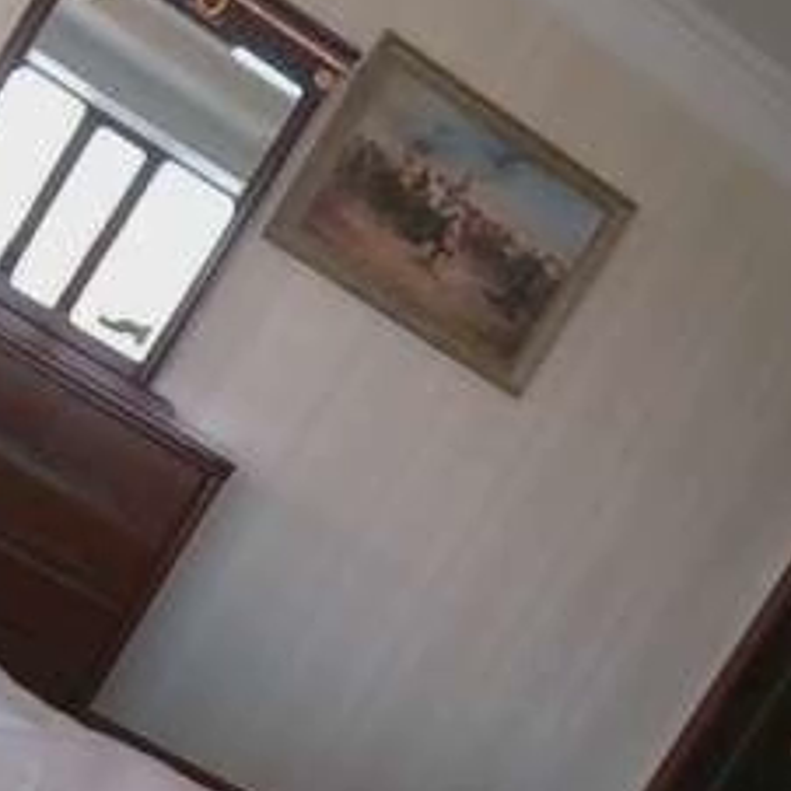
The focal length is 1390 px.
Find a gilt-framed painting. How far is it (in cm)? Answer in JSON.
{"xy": [425, 201], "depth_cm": 349.3}
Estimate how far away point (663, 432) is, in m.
3.754
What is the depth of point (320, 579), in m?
3.629
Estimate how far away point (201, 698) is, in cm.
362.1
